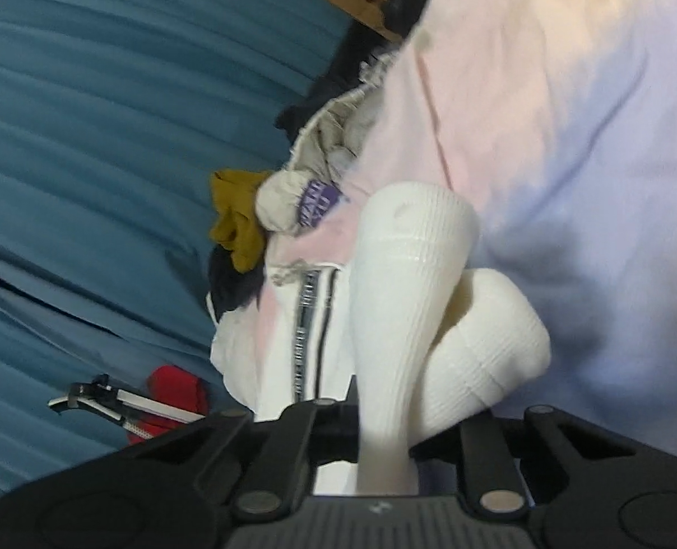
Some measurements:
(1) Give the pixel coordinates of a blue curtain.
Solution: <67, 104>
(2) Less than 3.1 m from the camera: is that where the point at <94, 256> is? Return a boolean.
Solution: true
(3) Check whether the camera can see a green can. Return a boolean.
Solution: false
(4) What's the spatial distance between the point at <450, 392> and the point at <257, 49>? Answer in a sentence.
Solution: I'd say 1.411 m.
